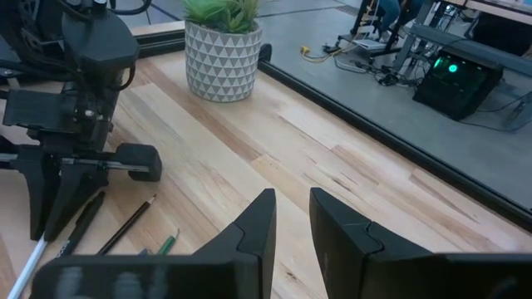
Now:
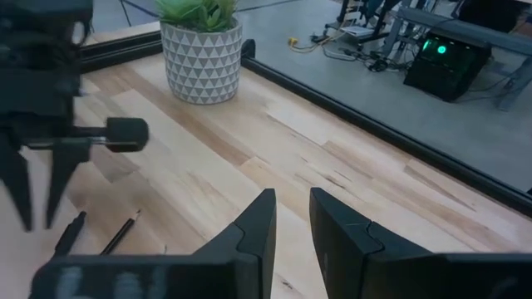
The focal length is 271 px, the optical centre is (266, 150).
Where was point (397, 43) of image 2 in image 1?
[409, 59]
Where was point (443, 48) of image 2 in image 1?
[454, 67]
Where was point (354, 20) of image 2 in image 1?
[367, 33]
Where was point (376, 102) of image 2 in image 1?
[384, 116]
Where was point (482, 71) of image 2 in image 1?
[492, 92]
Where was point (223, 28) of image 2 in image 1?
[244, 31]
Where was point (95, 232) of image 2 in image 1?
[112, 212]
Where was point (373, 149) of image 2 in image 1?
[380, 156]
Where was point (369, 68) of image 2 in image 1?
[379, 82]
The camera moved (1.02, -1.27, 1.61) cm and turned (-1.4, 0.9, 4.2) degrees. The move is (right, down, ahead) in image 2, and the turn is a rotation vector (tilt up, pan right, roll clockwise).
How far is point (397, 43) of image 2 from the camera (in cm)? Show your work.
Same point in image 1: (409, 59)
Lens distortion: small
Corrected for the turn = (409, 59) rotated by (1.4, -0.9, -4.2) degrees = (398, 42)
Shift in x = 398 - 397 = 1 px, too small to triangulate
Depth by eye: about 311.7 cm
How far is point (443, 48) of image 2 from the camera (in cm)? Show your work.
Same point in image 1: (454, 67)
Lens distortion: small
Corrected for the turn = (454, 67) rotated by (1.4, -0.9, -4.2) degrees = (443, 47)
Shift in y = 47 - 48 = -1 px, too small to triangulate
Depth by eye: about 236.9 cm
